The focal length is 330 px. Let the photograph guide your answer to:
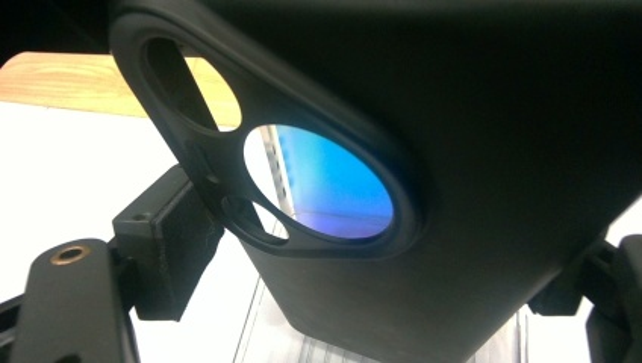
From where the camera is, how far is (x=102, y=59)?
0.423 m

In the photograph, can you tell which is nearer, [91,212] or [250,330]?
[250,330]

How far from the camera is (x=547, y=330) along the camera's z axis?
0.533ft

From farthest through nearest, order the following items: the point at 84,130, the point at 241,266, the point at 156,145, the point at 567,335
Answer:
the point at 84,130
the point at 156,145
the point at 241,266
the point at 567,335

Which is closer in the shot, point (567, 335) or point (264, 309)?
point (567, 335)

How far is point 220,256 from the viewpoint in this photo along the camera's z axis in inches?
9.09

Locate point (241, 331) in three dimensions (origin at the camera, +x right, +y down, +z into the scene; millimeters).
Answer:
(-49, 93, 202)

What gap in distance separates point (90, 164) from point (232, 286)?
0.201 metres

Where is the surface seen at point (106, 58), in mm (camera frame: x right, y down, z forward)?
(-276, -159, 422)

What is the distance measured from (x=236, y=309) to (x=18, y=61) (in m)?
0.523

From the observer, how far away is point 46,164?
0.322m

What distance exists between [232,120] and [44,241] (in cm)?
18.9

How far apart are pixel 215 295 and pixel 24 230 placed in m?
0.206

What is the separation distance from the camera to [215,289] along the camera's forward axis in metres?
0.220

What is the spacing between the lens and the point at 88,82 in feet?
1.329

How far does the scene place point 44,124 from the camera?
353 millimetres

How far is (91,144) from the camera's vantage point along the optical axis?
0.320 metres
